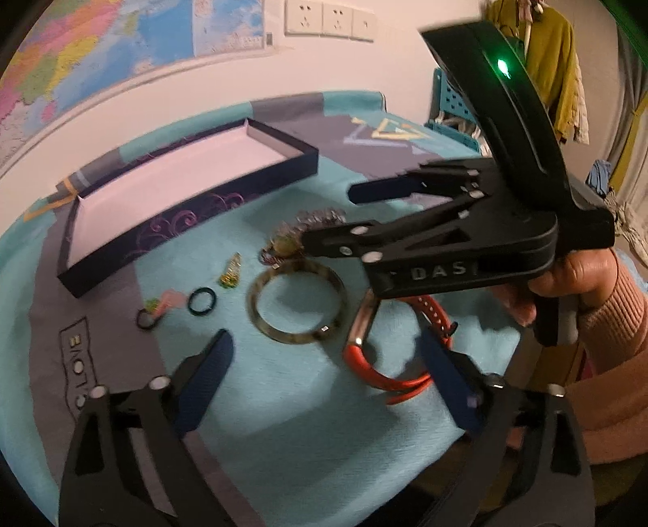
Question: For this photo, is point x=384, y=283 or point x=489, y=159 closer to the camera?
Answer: point x=384, y=283

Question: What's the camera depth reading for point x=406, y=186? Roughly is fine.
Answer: around 17 centimetres

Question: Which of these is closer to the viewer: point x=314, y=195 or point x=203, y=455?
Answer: point x=203, y=455

